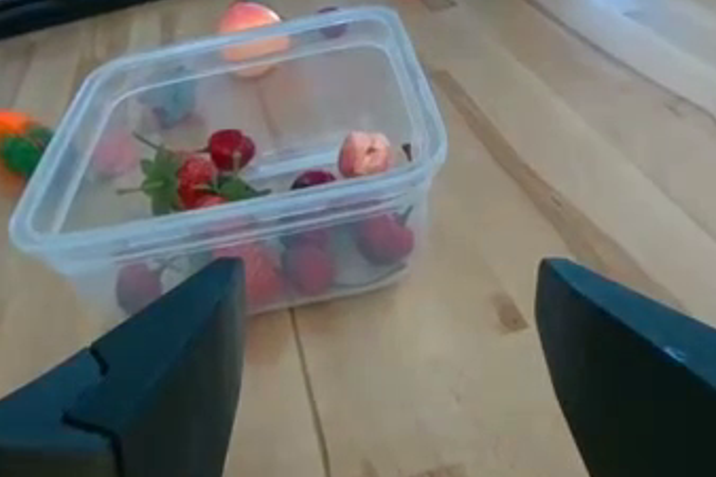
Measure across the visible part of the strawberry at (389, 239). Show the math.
Physical size ≈ 2.3 cm
Edges: (356, 239), (414, 239)
Size in the image = 414 - 356 = 58 px
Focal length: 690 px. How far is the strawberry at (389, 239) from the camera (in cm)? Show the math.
Depth = focal length * physical size / size in the image = 690 * 2.3 / 58 = 27.4 cm
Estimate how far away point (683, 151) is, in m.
0.33
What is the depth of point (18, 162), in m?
0.41
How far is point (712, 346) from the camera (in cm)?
7.5
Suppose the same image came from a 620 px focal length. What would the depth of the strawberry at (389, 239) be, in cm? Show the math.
Depth = focal length * physical size / size in the image = 620 * 2.3 / 58 = 24.6 cm
